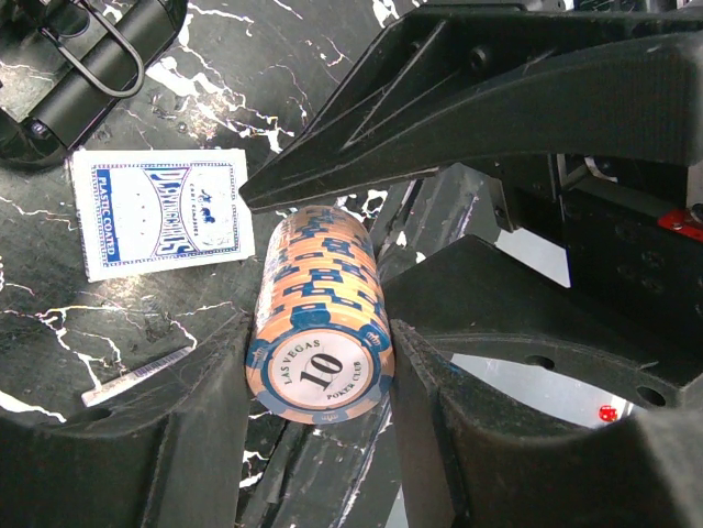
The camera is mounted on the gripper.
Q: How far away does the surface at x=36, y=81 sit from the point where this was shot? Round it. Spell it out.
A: Nine inches.
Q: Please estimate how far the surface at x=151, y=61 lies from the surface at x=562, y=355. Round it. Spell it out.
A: Ten inches.
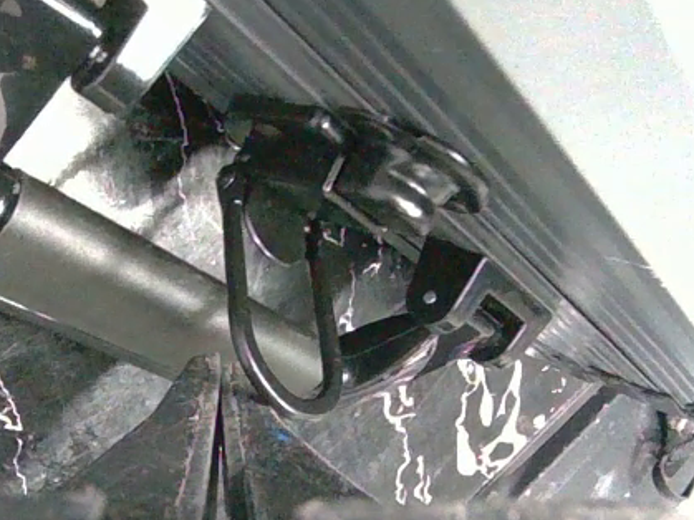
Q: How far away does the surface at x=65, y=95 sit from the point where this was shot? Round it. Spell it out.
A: Five inches.
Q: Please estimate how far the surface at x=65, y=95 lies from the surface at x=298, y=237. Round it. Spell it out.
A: Two inches.
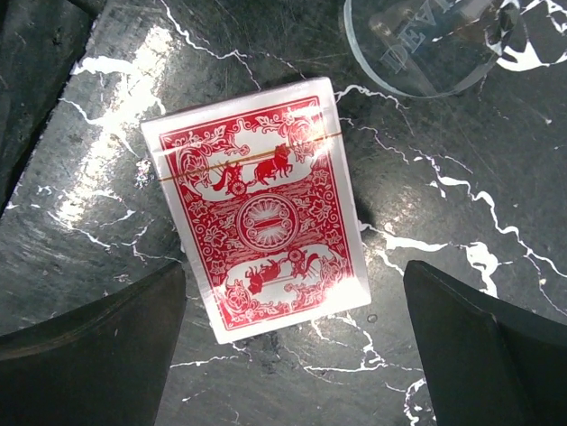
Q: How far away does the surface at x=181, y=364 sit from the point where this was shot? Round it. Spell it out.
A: Seven inches.
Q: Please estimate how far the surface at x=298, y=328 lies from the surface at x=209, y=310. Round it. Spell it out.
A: Two inches.
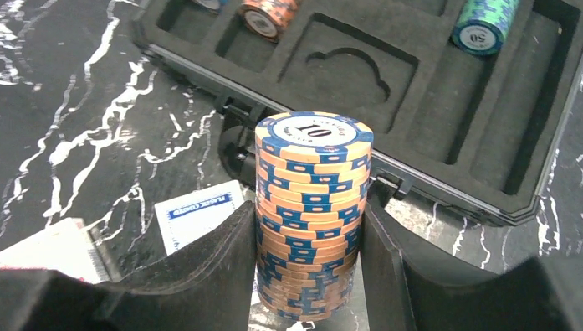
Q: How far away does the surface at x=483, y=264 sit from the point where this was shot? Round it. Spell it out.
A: Twelve inches.
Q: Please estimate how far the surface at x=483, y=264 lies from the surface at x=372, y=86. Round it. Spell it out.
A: Seven inches.
